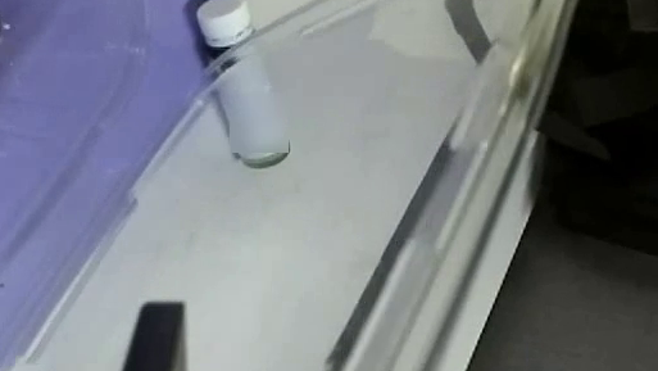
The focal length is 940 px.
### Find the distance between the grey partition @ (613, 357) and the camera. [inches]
28.7 inches, roughly.

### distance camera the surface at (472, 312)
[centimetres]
Roughly 73.3 centimetres from the viewpoint.

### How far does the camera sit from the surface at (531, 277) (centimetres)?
About 79.8 centimetres.

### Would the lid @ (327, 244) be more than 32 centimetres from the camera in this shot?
Yes.

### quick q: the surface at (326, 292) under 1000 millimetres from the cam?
Yes.

